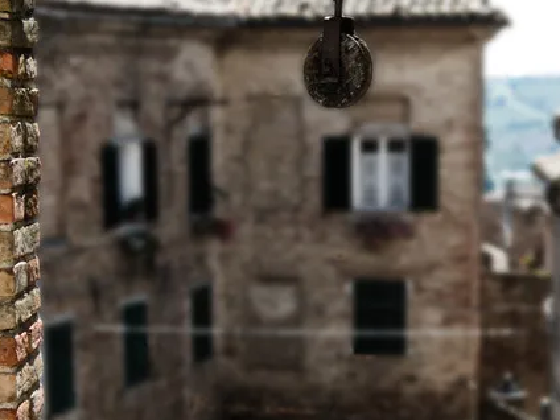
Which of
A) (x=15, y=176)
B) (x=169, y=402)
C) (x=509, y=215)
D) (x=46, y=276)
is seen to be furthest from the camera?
(x=509, y=215)

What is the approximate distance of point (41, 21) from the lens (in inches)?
647

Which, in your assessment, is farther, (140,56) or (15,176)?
(140,56)

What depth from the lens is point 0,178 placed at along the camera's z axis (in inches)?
160

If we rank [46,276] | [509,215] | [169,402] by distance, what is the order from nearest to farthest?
[46,276]
[169,402]
[509,215]

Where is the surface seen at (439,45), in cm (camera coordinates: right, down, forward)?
(221, -228, 2036)

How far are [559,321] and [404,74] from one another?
13.4 ft

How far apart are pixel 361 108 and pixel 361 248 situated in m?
2.00

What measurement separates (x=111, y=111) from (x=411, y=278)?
5.30m

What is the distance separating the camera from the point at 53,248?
54.6 feet

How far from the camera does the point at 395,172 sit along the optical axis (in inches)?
817

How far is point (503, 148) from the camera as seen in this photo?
149 feet

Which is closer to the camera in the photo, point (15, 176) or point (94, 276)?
point (15, 176)

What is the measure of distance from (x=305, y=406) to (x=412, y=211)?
10.7 feet

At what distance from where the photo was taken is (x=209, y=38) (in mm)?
20703

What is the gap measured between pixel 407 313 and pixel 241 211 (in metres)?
2.81

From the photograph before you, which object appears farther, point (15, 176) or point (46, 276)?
point (46, 276)

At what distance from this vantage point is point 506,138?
46206mm

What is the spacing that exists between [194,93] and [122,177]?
94.7 inches

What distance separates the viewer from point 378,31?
20.2 m

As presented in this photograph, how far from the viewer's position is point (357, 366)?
21019 mm

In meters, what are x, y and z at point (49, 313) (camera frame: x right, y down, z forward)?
(-2.60, 1.17, 16.51)

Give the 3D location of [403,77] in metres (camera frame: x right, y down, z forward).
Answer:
(1.72, -1.85, 20.41)
